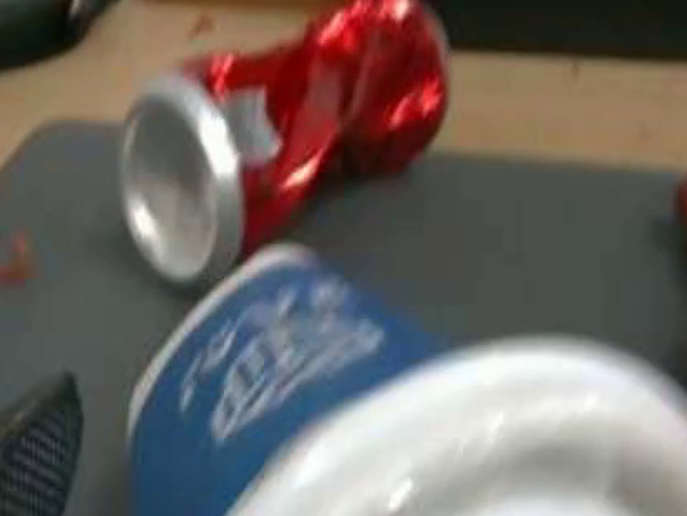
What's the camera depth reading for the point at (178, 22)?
53.1 centimetres

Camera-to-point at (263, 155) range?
28.1 centimetres

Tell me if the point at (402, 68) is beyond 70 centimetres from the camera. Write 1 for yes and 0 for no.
0

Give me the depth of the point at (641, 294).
29.6 centimetres

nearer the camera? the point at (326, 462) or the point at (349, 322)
The point at (326, 462)

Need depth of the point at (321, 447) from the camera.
8.6 centimetres

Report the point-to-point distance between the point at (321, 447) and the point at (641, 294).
23.8 centimetres

